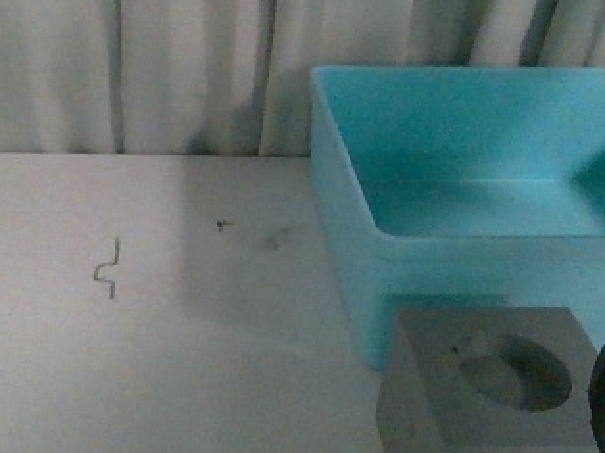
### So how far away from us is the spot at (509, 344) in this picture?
approx. 16 inches

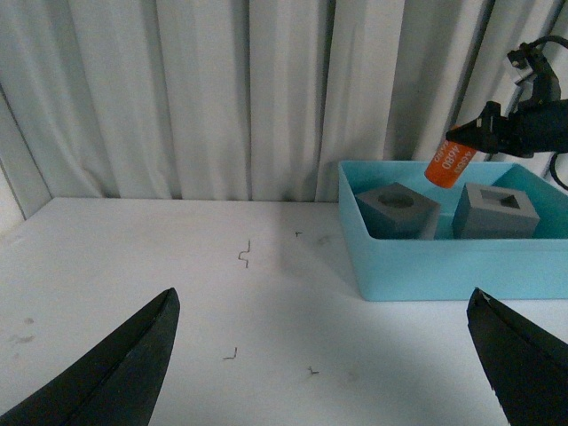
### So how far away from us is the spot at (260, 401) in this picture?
approx. 14 inches

